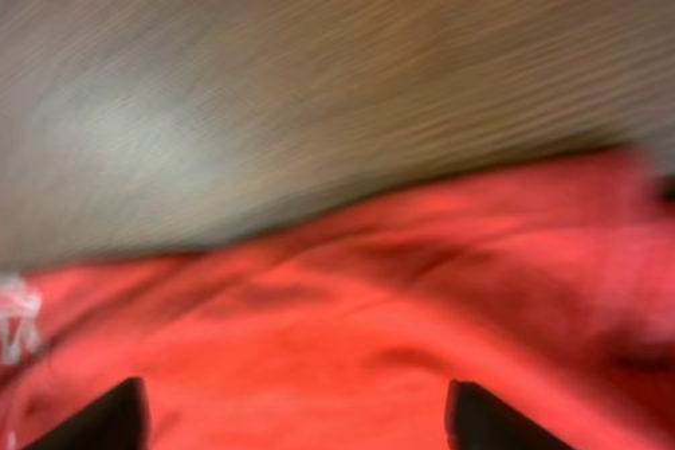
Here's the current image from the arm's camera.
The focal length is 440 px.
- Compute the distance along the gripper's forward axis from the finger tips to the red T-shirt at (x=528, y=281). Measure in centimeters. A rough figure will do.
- around 9 cm
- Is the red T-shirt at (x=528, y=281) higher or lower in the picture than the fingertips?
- higher
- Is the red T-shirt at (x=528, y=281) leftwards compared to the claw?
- nope
